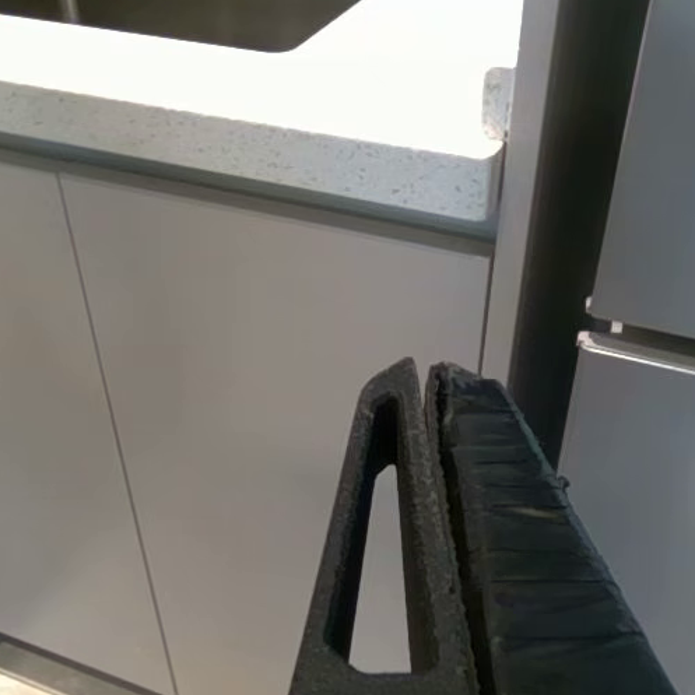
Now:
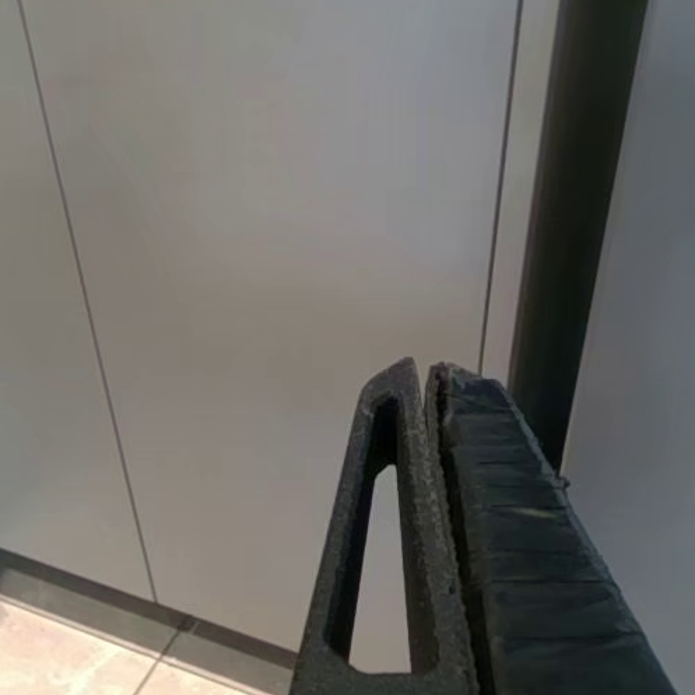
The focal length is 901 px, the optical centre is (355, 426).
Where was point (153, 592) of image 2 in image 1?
[173, 688]
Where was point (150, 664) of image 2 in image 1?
out of view
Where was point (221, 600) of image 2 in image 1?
out of view
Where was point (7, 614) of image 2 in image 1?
out of view
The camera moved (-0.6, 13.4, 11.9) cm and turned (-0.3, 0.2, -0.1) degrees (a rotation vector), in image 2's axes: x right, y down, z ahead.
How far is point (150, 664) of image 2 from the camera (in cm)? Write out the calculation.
Same point in image 1: out of view, so can't triangulate
Depth by eye ≈ 102.8 cm
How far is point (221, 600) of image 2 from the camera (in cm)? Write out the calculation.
Same point in image 1: out of view, so can't triangulate
Depth by eye ≈ 89.9 cm
